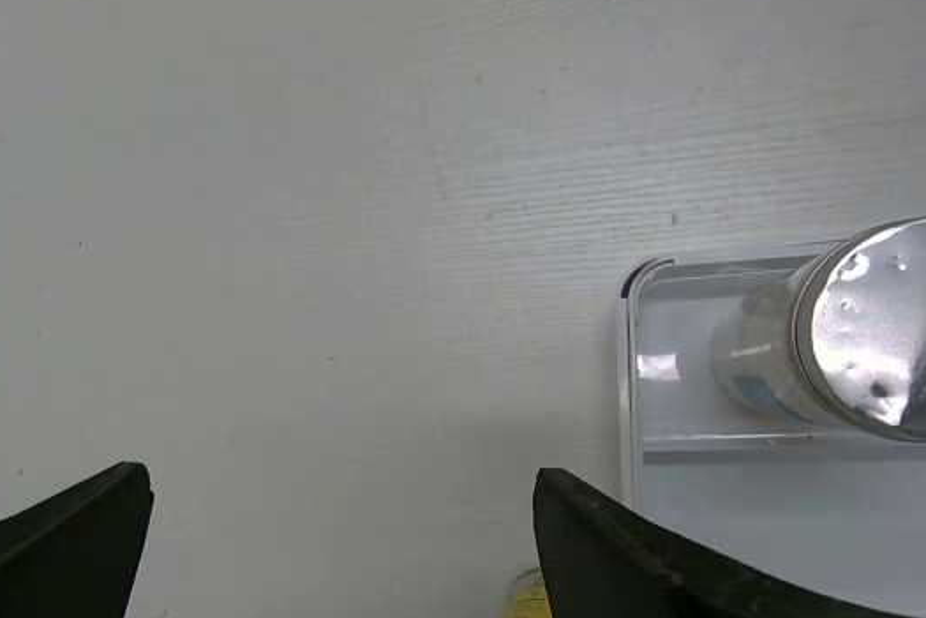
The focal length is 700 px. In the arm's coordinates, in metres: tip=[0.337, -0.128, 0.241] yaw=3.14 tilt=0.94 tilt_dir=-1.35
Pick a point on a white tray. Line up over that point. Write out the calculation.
White tray: at (831, 511)
Going straight down, the gripper lands at: (482, 446)
Offset right in the picture ~ 0.160 m
Offset up in the picture ~ -0.029 m
Picture right, in the arm's axes = (cos(yaw), sin(yaw)) = (cos(3.14), sin(3.14)) = (-1.000, 0.002)
Picture up, in the arm's axes = (-sin(yaw), cos(yaw)) = (-0.002, -1.000)
Move = offset right * picture right + offset up * picture up = 0.160 * (-1.000, 0.002) + (-0.029) * (-0.002, -1.000) = (-0.160, 0.029) m
Goal = tip + move = (0.337, -0.128) + (-0.160, 0.029) = (0.177, -0.099) m
Length of the move = sqrt((-0.160)**2 + 0.029**2) = 0.163 m
Lined up already (within 0.02 m)? 0.163 >= 0.02, so no
